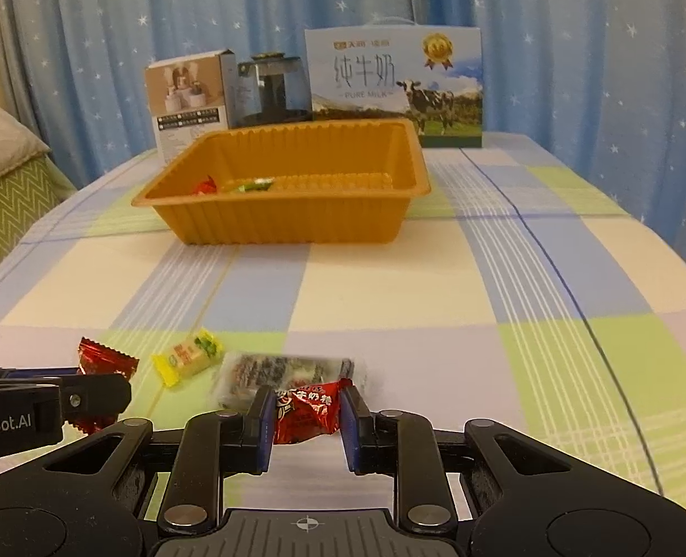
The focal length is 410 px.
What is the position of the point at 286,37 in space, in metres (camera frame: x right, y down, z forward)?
(-0.118, -0.559, 0.839)

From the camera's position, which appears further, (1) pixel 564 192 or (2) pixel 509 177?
(2) pixel 509 177

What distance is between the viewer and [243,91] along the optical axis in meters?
0.610

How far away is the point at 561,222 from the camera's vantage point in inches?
16.05

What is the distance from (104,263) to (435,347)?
1.125 feet

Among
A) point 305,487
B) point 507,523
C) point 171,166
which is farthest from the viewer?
point 171,166

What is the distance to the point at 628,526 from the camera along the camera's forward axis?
4.6 centimetres

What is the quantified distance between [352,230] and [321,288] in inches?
2.83

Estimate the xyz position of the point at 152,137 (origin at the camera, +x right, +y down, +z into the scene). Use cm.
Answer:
(-57.3, -43.9, 112.4)

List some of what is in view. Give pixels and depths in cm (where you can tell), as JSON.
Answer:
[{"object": "dark glass jar", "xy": [272, 90]}, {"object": "flat dark snack packet", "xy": [286, 373], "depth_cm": 22.2}, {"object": "white product box", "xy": [189, 104], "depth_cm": 61.6}, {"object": "bright red candy", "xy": [308, 409], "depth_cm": 13.3}, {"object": "milk carton box", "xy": [393, 87], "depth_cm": 60.2}, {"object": "orange tray", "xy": [286, 229], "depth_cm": 37.8}]

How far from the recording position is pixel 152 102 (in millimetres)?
607

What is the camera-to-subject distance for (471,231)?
1.304 feet

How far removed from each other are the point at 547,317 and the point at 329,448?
0.616ft

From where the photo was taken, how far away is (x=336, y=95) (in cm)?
61.2

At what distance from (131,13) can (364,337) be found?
1.156m

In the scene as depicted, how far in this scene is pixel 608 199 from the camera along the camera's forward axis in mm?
456

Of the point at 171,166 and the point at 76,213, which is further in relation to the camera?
the point at 76,213

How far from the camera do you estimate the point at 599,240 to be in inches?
14.69
